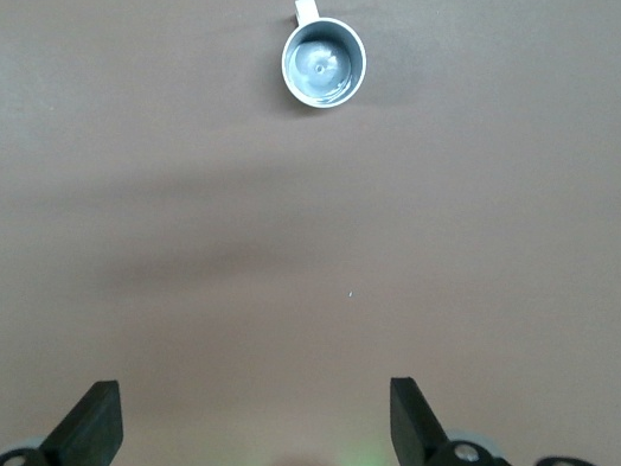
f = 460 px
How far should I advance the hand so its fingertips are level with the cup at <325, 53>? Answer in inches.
15.4
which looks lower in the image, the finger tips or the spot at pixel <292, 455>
the spot at pixel <292, 455>
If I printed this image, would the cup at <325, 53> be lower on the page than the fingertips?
no
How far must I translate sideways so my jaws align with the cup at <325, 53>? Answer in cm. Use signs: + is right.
5.8
